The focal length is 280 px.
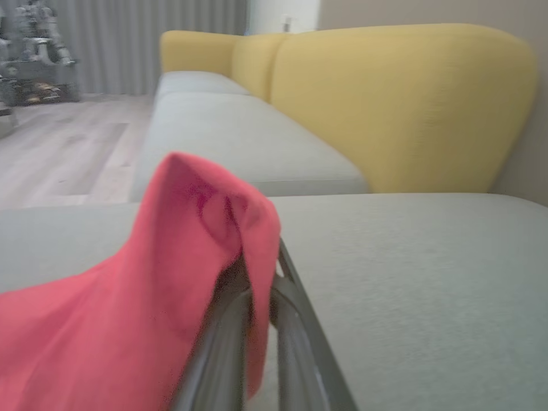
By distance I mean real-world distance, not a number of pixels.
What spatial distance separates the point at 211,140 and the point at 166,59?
2.317m

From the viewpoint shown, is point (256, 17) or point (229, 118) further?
point (256, 17)

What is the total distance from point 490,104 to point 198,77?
191.4 centimetres

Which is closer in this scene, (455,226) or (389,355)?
(389,355)

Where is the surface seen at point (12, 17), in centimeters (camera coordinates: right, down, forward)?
(-253.6, -183.8, 250.2)

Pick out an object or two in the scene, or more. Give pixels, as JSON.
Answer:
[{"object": "garment", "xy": [121, 309]}]

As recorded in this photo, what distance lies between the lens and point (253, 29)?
2.993 meters

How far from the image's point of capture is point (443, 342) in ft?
0.774

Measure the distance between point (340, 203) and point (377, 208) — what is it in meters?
0.057

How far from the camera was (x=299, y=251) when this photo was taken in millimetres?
321

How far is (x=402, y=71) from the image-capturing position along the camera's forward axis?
0.659 meters

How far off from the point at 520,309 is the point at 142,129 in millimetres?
2243

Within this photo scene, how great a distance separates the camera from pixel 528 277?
12.98 inches

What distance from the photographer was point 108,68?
10.154 ft

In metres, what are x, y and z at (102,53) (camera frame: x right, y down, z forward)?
(-1.908, -1.695, 3.015)

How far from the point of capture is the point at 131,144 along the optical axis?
1.738 metres

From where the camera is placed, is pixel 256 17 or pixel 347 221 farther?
pixel 256 17

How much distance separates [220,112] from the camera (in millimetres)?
1024
